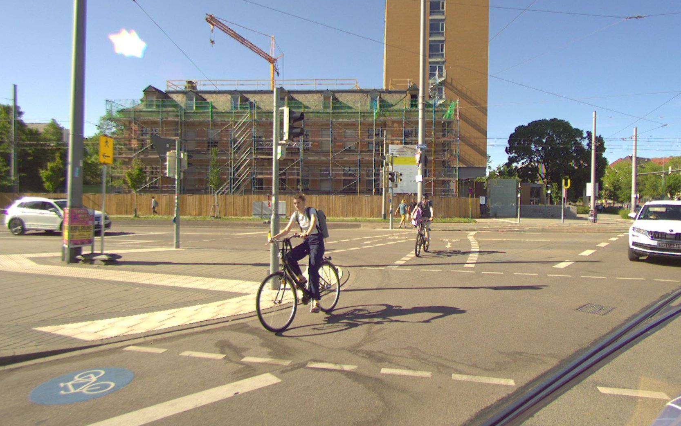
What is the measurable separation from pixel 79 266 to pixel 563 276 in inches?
411

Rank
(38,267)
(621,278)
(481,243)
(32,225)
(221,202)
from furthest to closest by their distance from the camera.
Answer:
(221,202), (32,225), (481,243), (38,267), (621,278)

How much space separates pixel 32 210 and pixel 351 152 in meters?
30.1

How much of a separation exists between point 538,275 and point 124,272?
8678 millimetres

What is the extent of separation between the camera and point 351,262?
35.6 feet

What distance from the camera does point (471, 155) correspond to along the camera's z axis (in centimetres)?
6936

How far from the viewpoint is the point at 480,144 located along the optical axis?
2721 inches

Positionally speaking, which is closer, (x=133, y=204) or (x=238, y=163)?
(x=133, y=204)

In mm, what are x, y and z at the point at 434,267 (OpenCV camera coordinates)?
(2292, 1264, 9806)

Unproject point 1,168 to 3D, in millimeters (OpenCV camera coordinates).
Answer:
(-35563, -4523, 43823)

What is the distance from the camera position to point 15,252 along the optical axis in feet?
37.1

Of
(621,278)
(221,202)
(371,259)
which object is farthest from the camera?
(221,202)

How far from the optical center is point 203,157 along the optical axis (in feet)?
148

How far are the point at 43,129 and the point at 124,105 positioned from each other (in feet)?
32.8

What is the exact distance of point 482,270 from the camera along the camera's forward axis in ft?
30.6

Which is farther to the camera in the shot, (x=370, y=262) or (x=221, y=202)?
(x=221, y=202)

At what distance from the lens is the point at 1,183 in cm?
4209

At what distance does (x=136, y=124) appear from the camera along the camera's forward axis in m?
45.9

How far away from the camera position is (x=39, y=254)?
11.1 meters

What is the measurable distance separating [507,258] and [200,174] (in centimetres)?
3984

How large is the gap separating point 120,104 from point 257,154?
51.4ft

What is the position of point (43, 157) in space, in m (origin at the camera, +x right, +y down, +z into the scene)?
(-31.86, -5.75, 44.65)
